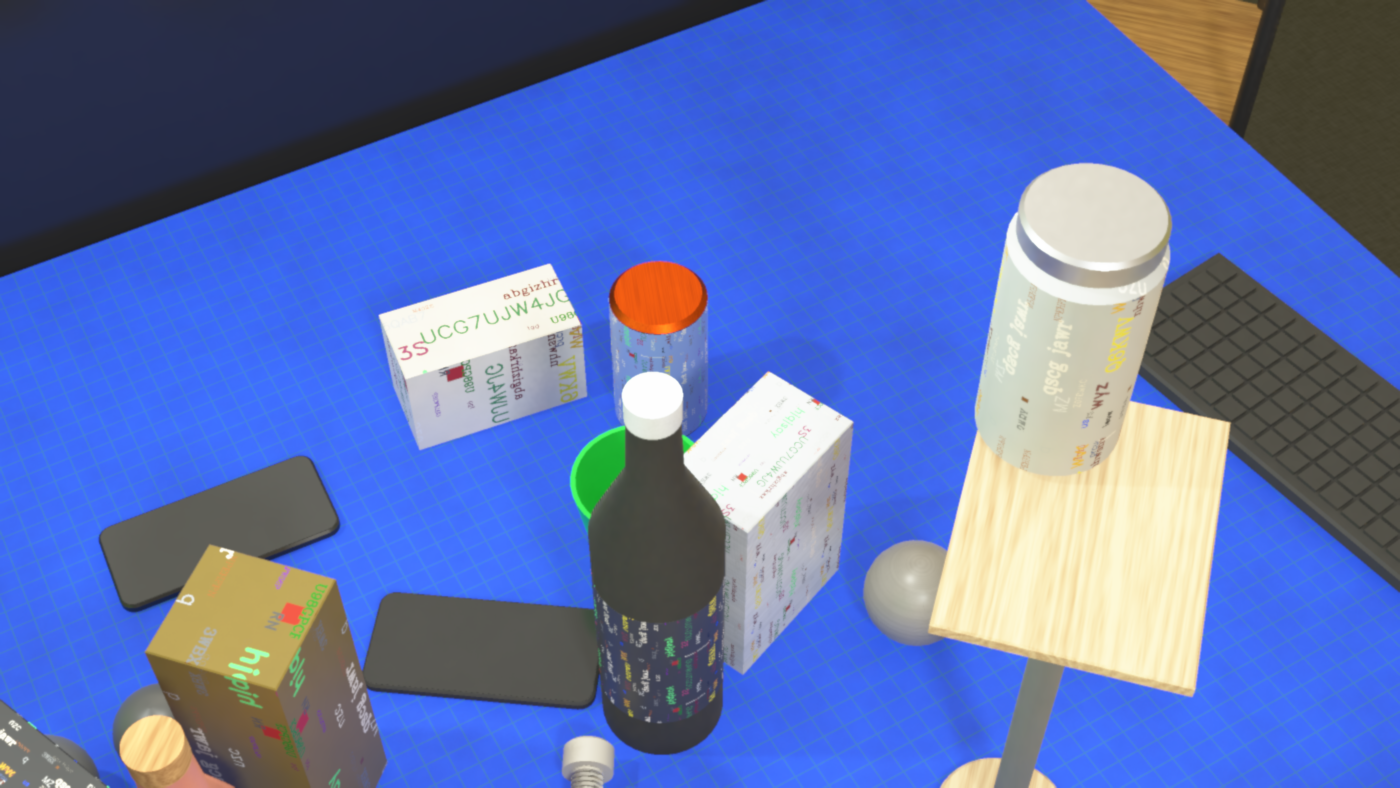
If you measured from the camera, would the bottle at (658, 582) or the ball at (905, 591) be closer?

The bottle

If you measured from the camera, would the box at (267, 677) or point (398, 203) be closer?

The box at (267, 677)

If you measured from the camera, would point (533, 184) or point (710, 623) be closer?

Point (710, 623)

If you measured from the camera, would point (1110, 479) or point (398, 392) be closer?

Point (1110, 479)

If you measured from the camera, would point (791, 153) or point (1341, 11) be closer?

Point (791, 153)

